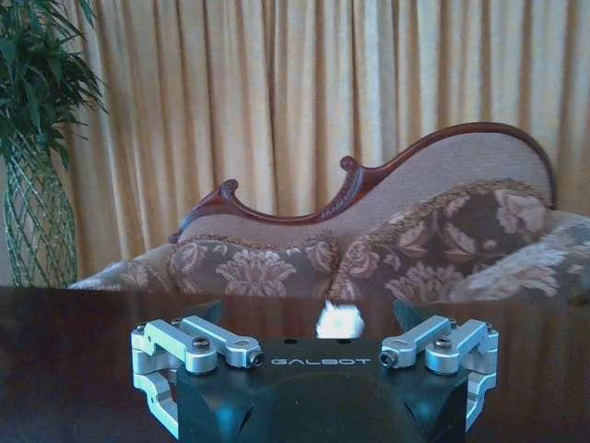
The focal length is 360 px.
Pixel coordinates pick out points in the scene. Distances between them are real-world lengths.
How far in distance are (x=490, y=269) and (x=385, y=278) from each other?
0.34 metres

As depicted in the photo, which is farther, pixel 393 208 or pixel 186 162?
pixel 186 162

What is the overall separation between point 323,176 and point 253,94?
2.112ft

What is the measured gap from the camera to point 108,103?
234.7 cm

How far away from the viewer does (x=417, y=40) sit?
6.313 ft

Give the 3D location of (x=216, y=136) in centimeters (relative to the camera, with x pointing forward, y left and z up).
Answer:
(226.0, 47.0, 54.9)

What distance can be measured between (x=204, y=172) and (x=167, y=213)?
40.3 cm

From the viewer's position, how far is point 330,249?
1469 mm

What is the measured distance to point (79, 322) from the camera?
429 mm

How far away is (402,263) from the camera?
1.29 m

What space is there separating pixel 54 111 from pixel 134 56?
72.7 centimetres

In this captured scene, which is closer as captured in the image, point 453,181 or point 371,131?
point 453,181

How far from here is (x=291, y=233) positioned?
1614 millimetres

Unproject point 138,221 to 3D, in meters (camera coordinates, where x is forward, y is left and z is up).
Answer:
(2.463, 1.043, 0.019)

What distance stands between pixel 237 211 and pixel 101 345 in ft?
4.49

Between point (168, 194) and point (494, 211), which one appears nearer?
point (494, 211)

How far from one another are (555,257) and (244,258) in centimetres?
103.6

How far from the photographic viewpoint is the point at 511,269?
101.4 cm

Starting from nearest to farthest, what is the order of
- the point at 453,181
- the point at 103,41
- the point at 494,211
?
the point at 494,211 < the point at 453,181 < the point at 103,41

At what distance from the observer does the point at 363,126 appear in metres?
2.03

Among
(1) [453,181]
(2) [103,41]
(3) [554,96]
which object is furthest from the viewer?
(2) [103,41]

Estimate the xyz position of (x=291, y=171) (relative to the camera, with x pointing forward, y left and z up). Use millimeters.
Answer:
(2203, -3, 320)

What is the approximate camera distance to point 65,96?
73.35 inches
